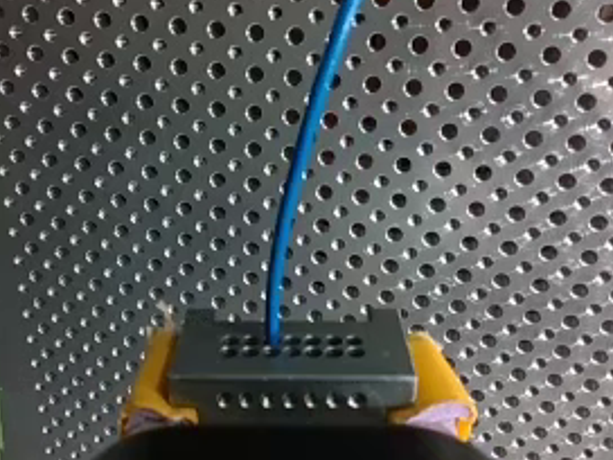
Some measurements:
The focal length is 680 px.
**Question:** Along the viewing direction, how far away is the spot at pixel (481, 314)? (in cm) Just the number.
**Answer:** 38.6

**Question:** depth of the perforated worktop at (532, 192)
(in cm) Just the number.
**Answer:** 35.1

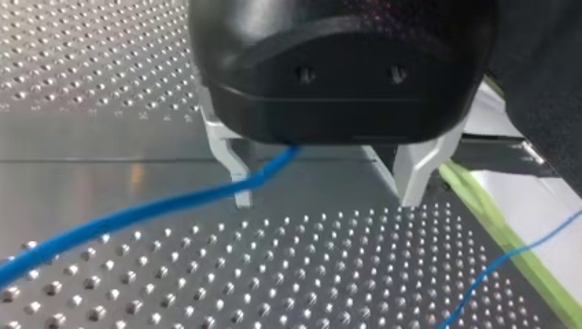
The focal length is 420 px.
**Question:** Along the viewing direction, how far away is the spot at pixel (387, 284)? (in cm) Just the number.
**Answer:** 34.7

**Question:** depth of the spot at pixel (91, 21)
(in cm) Just the number.
**Answer:** 43.0

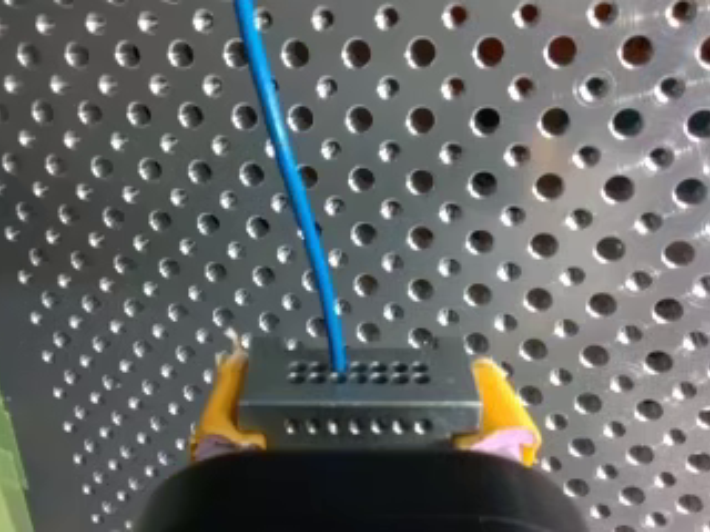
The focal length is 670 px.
**Question:** Along the viewing direction, how far away is the grey connector at (364, 384)? (in cm) Just the number.
**Answer:** 11.3

**Question:** depth of the spot at pixel (611, 424)
(in cm) Just the number.
**Answer:** 24.5

